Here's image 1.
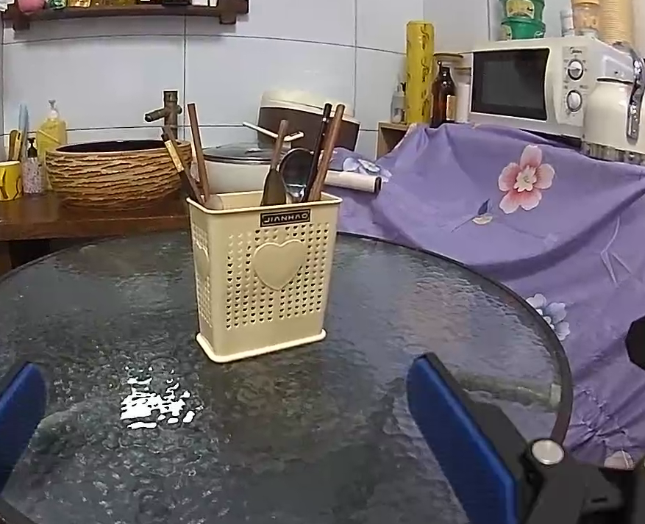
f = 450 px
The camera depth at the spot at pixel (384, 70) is 61.2 in.
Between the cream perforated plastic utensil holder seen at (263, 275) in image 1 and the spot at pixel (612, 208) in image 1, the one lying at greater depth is the spot at pixel (612, 208) in image 1.
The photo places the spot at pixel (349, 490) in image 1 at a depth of 11.5 in.
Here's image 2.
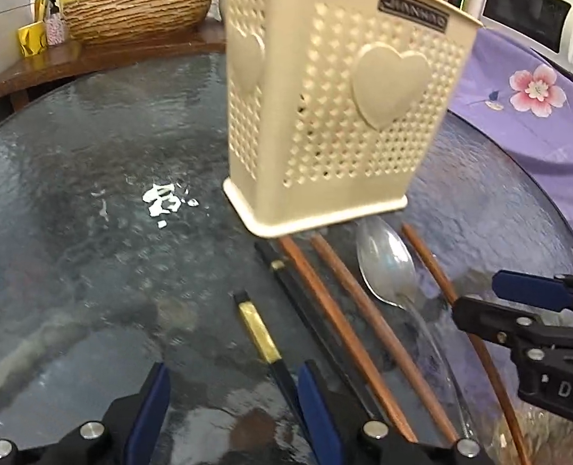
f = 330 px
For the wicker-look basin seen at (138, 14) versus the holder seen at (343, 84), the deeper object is the wicker-look basin.
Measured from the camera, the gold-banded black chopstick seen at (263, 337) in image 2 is 5.6 in away.
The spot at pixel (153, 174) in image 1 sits 38.5 in from the camera.
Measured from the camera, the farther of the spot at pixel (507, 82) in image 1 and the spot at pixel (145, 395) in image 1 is the spot at pixel (507, 82) in image 1.
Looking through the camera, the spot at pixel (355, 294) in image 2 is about 6.7 in away.
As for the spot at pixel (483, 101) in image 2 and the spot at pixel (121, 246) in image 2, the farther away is the spot at pixel (483, 101) in image 2.
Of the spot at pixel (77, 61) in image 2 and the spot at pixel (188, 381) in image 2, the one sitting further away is the spot at pixel (77, 61) in image 2.
